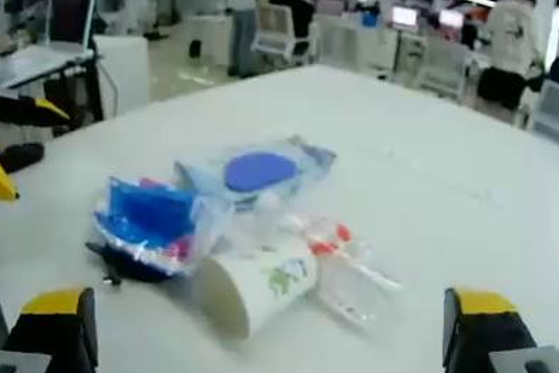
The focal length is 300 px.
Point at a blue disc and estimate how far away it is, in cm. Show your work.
Pixel: (255, 170)
Edges: (225, 172), (296, 172)
Size in the image = 296 - 225 = 71 px
Physical size ~ 10.2 cm
Depth = focal length * physical size / size in the image = 300 * 10.2 / 71 = 43.1 cm
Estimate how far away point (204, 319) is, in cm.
22.8
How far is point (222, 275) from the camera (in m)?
0.20
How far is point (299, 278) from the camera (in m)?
0.23
